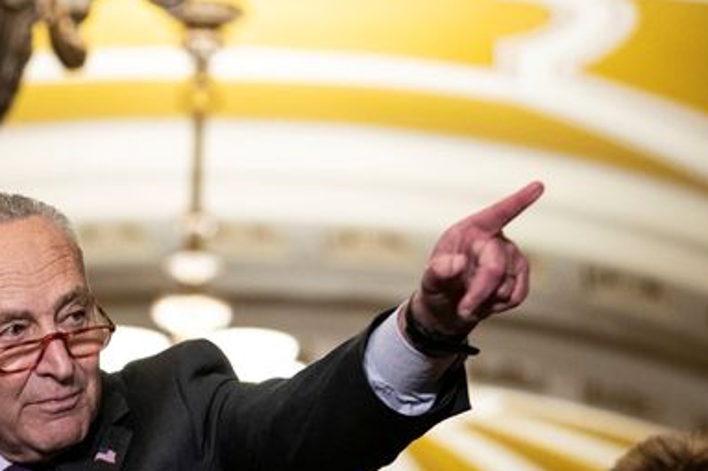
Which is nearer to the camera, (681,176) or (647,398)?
(681,176)

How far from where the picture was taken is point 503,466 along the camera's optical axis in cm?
2285

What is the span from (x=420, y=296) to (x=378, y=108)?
35.4 feet

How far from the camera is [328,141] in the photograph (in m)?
13.8

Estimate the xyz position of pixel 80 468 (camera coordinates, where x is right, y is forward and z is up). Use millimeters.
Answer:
(-295, 3068, -251)

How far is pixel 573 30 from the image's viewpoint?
11.7 meters

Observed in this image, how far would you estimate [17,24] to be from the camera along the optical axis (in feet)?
22.5

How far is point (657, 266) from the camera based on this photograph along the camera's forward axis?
556 inches

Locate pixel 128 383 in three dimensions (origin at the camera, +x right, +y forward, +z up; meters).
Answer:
(-0.25, 3.17, -0.16)

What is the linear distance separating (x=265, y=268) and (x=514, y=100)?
286 centimetres

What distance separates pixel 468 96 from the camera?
1295 cm

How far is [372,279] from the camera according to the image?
15.2m

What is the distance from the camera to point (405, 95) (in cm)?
1320

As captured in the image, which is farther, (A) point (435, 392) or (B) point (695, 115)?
(B) point (695, 115)

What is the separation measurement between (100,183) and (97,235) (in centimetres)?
80

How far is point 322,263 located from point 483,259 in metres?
12.4

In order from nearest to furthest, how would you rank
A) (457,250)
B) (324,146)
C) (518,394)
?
1. (457,250)
2. (324,146)
3. (518,394)

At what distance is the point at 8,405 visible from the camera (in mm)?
3049

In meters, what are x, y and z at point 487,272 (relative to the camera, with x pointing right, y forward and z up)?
(0.12, 2.64, -0.03)

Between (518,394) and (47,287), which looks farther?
(518,394)

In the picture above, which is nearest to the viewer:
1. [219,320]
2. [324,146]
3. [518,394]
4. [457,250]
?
[457,250]

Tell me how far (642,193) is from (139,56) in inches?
103

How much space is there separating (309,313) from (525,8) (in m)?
4.26
